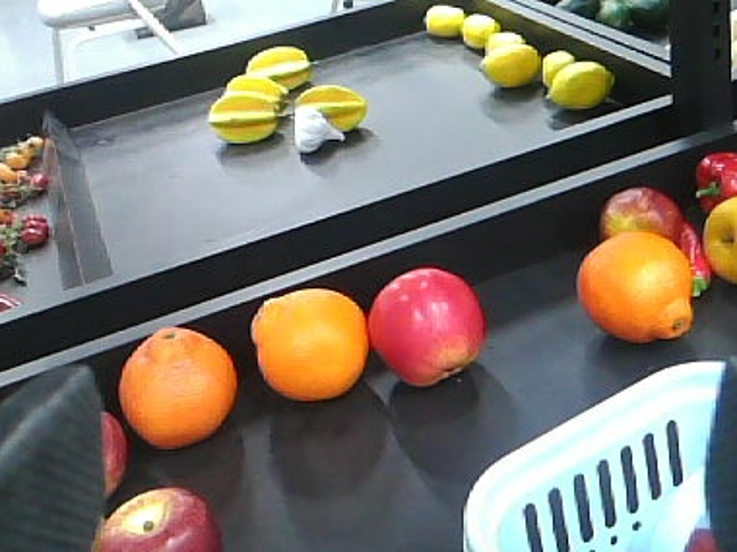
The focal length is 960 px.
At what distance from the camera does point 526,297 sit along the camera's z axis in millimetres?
894

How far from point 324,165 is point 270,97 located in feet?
0.563

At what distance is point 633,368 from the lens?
2.550ft

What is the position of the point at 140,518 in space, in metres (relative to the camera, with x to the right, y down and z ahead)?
(-0.144, 0.152, 0.639)

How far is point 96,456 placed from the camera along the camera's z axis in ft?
0.398

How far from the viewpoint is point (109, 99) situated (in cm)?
151.1

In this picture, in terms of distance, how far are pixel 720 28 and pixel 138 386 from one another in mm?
646

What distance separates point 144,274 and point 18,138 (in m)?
0.685

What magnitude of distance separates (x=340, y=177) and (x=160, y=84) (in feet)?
1.600

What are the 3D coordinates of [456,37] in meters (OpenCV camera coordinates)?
(0.147, -0.398, 1.569)

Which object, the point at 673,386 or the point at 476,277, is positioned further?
the point at 476,277

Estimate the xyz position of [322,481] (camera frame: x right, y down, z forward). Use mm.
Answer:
(-33, 151, 734)

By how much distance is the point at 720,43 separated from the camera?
3.089 ft

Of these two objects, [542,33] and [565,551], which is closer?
[565,551]

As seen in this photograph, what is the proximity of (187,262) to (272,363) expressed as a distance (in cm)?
18.5

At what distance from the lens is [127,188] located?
4.180 feet

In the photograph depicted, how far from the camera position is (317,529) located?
2.277 feet

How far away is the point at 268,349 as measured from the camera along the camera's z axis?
2.559 ft

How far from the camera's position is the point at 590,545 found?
0.529 meters

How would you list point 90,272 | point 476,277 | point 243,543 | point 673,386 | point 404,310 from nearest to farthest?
1. point 673,386
2. point 243,543
3. point 404,310
4. point 476,277
5. point 90,272

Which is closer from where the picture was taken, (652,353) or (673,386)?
(673,386)

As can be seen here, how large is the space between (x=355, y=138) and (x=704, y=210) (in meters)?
0.506

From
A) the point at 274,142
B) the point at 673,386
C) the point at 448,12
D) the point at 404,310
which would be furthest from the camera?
the point at 448,12
